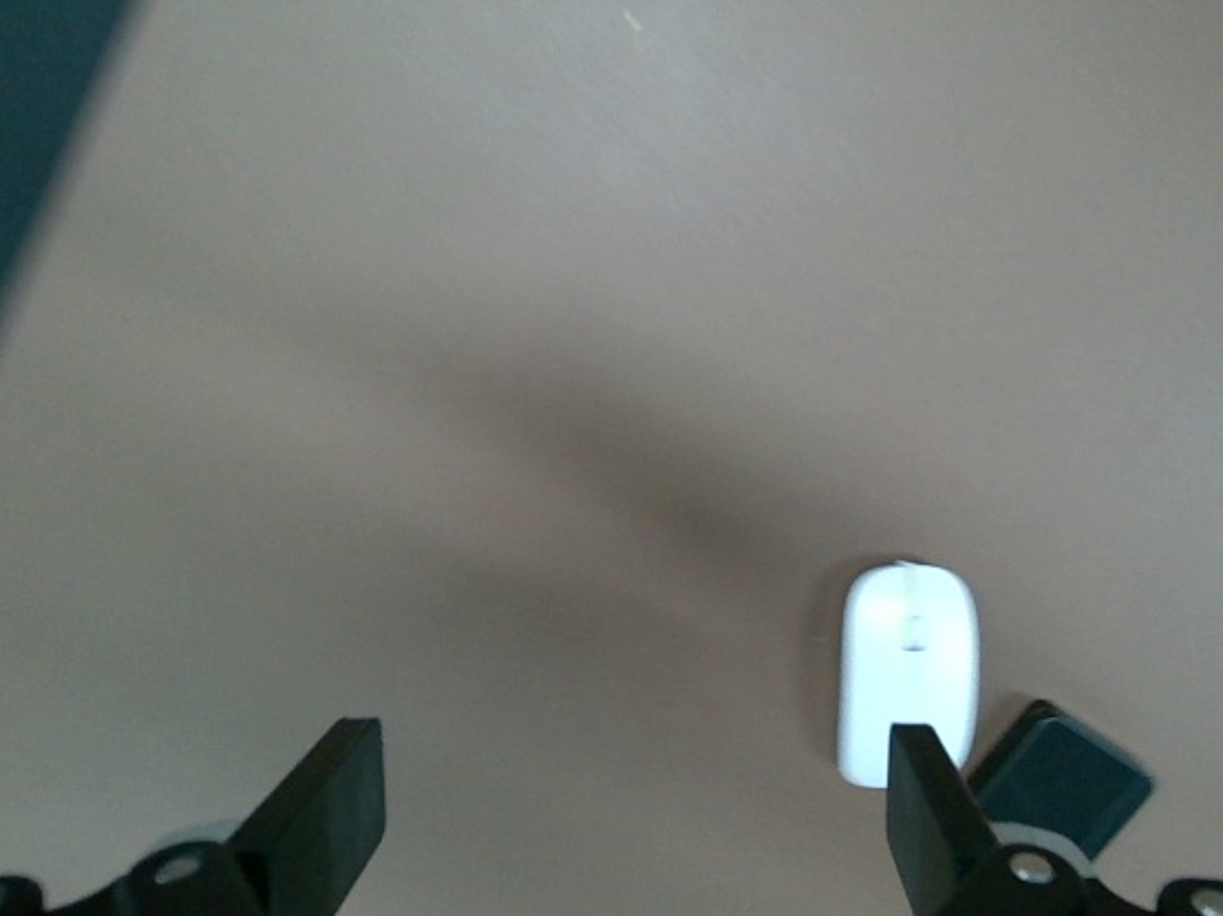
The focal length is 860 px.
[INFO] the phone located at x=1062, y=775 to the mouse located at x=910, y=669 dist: 4.1 inches
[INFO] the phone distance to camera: 15.9 inches
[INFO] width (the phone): 2.2 inches
